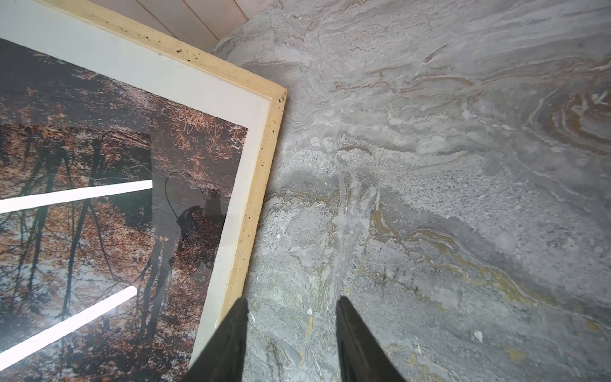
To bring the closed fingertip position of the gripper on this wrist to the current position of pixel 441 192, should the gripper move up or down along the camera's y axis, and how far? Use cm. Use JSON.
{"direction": "up", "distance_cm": 4.7}

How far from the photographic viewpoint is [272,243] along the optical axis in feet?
0.898

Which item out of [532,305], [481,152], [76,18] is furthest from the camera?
[76,18]

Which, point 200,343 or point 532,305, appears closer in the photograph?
point 532,305

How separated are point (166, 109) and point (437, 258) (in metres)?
0.319

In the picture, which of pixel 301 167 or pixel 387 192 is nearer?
pixel 387 192

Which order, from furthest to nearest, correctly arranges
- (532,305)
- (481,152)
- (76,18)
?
(76,18) → (481,152) → (532,305)

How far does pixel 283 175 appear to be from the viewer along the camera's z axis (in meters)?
0.286

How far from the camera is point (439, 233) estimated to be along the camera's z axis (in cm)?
18.8

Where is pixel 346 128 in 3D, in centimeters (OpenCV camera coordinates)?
(6.6, -6.6, 25.3)

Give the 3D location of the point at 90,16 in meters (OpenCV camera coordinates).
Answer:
(-0.214, -0.172, 0.228)

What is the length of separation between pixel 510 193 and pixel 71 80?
0.422m

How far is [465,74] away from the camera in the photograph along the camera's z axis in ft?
0.665

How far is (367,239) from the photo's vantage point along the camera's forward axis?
218 millimetres

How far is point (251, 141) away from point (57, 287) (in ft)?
0.795

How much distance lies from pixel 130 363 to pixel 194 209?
6.42 inches

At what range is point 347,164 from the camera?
24.4cm

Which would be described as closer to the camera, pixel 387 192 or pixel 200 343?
pixel 387 192

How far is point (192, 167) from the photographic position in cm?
26.2

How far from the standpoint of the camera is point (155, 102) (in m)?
0.249

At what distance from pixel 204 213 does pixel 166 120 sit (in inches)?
4.42

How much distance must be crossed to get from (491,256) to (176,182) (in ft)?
1.025

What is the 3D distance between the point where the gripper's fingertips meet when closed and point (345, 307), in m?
0.026

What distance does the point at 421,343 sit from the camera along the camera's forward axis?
18.0 cm

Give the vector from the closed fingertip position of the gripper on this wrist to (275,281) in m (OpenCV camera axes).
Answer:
(-0.018, 0.057, 0.166)

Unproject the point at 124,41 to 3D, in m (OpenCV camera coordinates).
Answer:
(-0.186, -0.153, 0.239)

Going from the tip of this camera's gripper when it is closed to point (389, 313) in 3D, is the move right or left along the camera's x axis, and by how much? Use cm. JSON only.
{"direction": "right", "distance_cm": 9.2}
